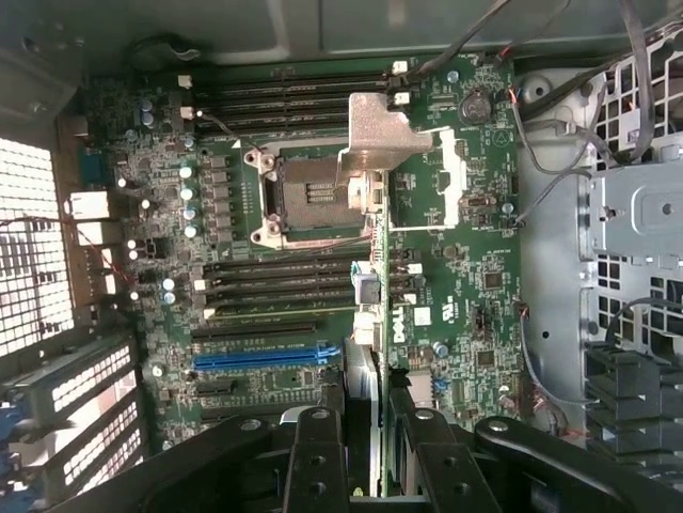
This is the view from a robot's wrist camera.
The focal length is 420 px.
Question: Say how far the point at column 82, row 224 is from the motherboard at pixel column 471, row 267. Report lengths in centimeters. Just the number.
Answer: 26.8

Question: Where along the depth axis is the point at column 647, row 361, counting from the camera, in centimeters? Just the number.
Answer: 24.2

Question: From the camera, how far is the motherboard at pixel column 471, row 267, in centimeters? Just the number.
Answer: 30.8

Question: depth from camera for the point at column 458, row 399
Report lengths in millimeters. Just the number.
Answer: 316

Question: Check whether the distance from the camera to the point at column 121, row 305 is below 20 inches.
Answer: yep

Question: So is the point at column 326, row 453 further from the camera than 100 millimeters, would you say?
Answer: nope

